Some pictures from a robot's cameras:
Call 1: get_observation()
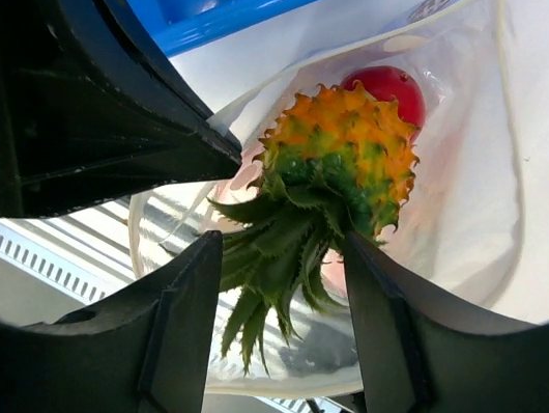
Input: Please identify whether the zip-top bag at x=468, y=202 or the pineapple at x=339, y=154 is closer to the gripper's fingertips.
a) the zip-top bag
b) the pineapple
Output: b
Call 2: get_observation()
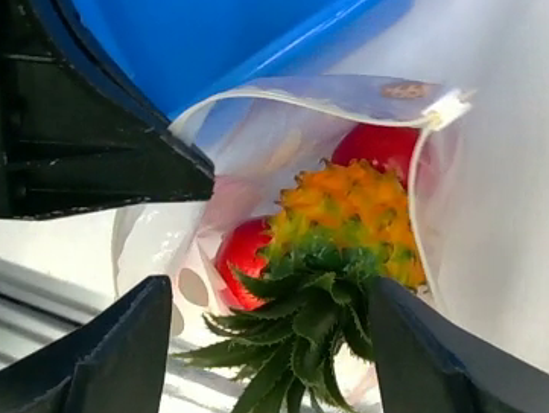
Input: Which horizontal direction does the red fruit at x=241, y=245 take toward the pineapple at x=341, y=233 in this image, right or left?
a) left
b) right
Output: b
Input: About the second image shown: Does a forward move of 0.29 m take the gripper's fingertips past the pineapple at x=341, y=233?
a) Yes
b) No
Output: a
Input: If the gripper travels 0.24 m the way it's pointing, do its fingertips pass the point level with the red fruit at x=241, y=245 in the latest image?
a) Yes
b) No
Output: a
